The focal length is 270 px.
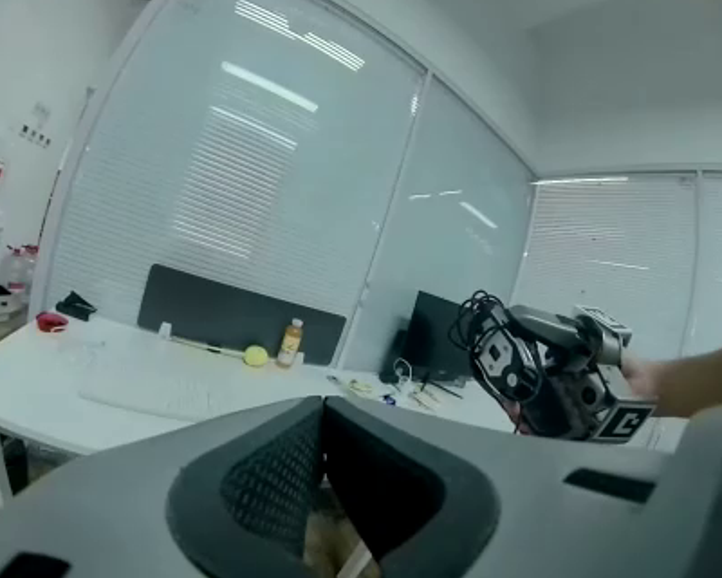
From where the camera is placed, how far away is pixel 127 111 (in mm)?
586

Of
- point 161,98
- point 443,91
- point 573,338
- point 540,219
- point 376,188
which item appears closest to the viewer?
point 573,338

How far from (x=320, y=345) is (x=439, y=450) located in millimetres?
1033

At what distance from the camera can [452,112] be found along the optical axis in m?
1.279

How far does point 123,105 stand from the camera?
1.885 feet

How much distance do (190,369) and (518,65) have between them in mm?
2740

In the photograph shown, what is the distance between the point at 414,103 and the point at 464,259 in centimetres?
84.8

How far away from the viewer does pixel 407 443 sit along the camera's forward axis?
0.245 ft

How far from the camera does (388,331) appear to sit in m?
1.266

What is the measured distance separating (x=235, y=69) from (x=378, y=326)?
119.4cm

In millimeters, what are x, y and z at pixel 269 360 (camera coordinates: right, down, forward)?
(-331, 269, 960)

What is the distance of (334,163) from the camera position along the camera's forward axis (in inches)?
39.08

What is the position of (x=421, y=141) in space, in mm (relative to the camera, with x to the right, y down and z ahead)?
(305, -700, 1197)

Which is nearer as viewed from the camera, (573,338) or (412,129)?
(573,338)

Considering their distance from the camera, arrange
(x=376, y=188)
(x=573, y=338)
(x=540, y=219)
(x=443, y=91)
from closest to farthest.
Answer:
(x=573, y=338)
(x=376, y=188)
(x=443, y=91)
(x=540, y=219)

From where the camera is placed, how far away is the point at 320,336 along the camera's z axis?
1.063 metres

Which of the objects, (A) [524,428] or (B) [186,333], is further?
(B) [186,333]

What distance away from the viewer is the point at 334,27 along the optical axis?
87.7cm

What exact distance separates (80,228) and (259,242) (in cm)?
61.7

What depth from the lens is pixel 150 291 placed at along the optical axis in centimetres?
73.3

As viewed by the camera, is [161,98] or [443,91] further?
[443,91]

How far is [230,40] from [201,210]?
668 millimetres

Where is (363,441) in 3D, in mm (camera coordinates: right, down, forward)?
(2, 50, 84)
